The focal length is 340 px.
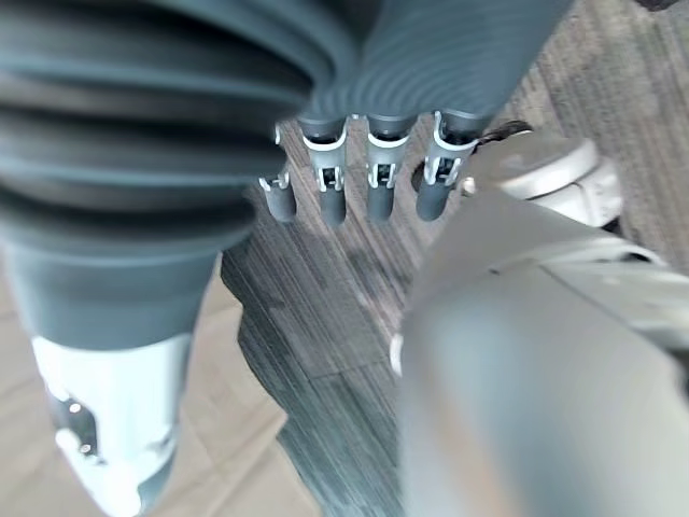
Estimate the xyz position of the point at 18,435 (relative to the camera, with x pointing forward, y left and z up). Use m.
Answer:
(0.373, 0.346, -0.178)

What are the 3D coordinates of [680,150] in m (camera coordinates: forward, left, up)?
(0.421, -0.443, 0.159)

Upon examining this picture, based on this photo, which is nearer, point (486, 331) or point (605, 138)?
point (486, 331)

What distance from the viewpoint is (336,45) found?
6.3 cm

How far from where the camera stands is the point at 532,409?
100mm

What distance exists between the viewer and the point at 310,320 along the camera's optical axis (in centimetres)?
79.7

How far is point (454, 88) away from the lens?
0.098 metres

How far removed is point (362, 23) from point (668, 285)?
131mm

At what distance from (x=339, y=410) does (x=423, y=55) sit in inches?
34.94

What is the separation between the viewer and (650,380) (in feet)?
0.297

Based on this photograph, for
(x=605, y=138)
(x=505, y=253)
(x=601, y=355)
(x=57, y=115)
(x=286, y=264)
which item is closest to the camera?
(x=57, y=115)

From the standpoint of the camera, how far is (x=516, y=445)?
9.7 centimetres

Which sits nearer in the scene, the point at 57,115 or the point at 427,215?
the point at 57,115

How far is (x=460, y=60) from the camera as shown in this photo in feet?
0.276

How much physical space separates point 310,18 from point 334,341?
30.12 inches

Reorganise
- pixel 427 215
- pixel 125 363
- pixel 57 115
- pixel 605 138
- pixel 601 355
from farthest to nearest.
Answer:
pixel 605 138 → pixel 427 215 → pixel 601 355 → pixel 125 363 → pixel 57 115

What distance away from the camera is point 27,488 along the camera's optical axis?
1.202 ft

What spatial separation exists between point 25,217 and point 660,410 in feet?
0.461

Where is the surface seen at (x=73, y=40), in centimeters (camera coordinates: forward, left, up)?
(3.4, 2.6, 2.4)

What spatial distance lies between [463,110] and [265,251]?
68.6 centimetres

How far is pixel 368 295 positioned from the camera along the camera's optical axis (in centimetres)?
70.4

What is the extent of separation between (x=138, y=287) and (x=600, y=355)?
4.85 inches

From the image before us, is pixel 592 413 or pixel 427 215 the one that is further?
pixel 427 215
